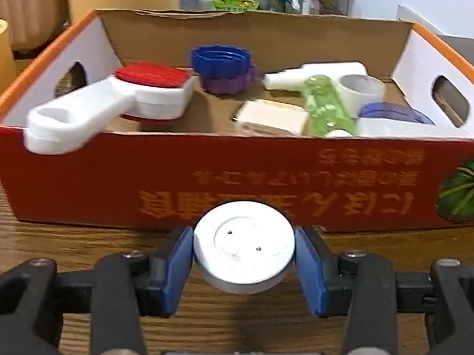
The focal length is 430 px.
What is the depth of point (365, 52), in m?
0.419
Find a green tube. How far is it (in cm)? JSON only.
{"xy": [325, 105], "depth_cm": 32.6}
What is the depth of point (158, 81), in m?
0.267
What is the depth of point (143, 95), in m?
0.257
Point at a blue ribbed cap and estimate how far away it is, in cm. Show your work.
Pixel: (222, 62)
Endpoints: (191, 62), (250, 62)
Apparent span = 250 − 191 = 59 px
Real span ≈ 5.2 cm
Distance = focal length × real span ÷ apparent span = 430 × 5.2 ÷ 59 = 37.9 cm
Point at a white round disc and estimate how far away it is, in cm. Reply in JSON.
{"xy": [245, 247], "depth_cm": 13.0}
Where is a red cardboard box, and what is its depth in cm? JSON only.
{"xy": [248, 185], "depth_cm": 21.8}
